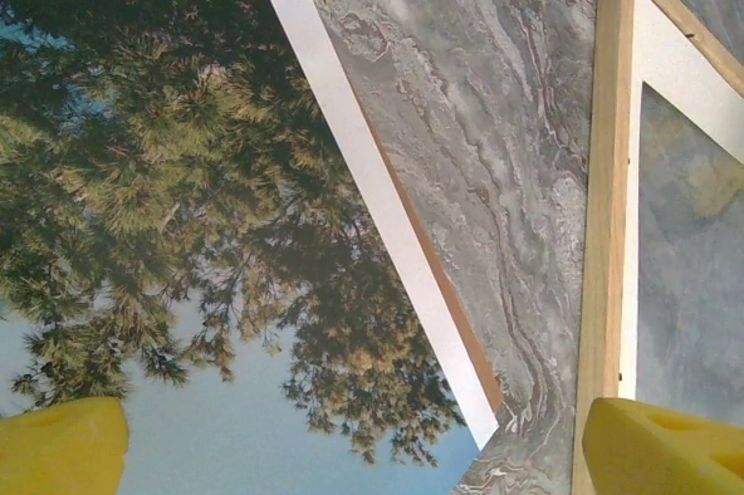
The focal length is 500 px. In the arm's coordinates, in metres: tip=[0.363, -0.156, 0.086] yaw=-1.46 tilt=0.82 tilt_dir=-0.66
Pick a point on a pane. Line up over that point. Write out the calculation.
Pane: pixel (691, 182)
Spot straight below the gripper: (219, 376)
Gap right in the picture ≈ 0.359 m
Gap up in the picture ≈ 0.105 m
Picture right, in the arm's axes = (cos(yaw), sin(yaw)) = (cos(-1.46), sin(-1.46)) = (0.111, -0.994)
Picture up, in the arm's axes = (-sin(yaw), cos(yaw)) = (0.994, 0.111)
Move = gap right · picture right + gap up · picture up = 0.359 · (0.111, -0.994) + 0.105 · (0.994, 0.111) = (0.144, -0.345) m
New position = tip + move = (0.363, -0.156) + (0.144, -0.345) = (0.507, -0.501) m
Distance to move = √(0.144² + (-0.345)²) = 0.374 m
Lined up before moving (within 0.02 m)? 0.374 ≥ 0.02, so no
